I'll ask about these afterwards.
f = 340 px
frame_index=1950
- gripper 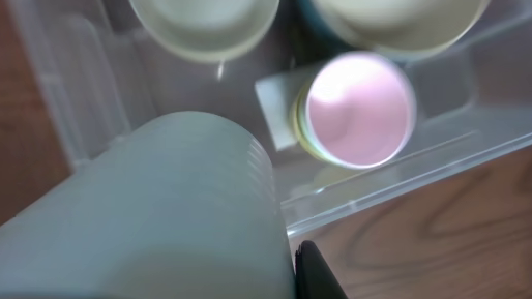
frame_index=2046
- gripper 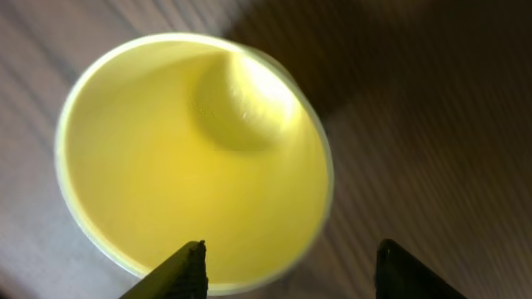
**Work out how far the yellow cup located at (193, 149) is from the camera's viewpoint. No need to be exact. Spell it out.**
Sixteen centimetres.

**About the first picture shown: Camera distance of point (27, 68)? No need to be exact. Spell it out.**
Thirty-one centimetres.

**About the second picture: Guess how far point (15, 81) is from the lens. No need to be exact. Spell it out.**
Eighteen centimetres.

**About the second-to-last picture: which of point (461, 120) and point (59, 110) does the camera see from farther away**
Point (461, 120).

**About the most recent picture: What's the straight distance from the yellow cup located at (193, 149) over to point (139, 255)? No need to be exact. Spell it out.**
Six centimetres.

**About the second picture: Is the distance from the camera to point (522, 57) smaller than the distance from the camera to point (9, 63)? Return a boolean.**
True

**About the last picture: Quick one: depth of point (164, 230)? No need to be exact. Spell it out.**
Twelve centimetres.

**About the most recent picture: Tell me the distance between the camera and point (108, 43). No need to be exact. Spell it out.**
Seventeen centimetres.

